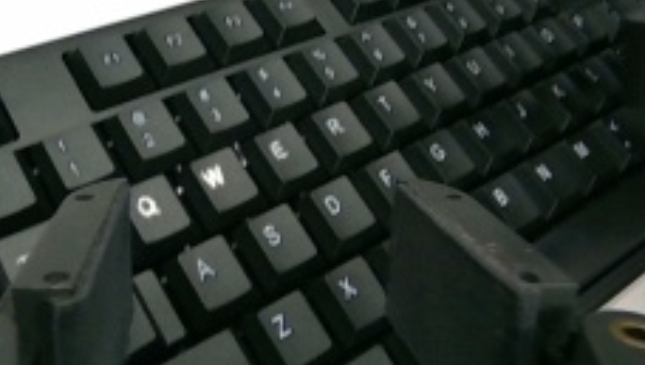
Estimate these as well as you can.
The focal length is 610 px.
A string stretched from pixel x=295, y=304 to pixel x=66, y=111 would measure 71 mm.
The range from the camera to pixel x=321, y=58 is 174 mm.
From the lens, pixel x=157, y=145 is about 141 mm away.
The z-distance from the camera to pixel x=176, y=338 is 125 mm.
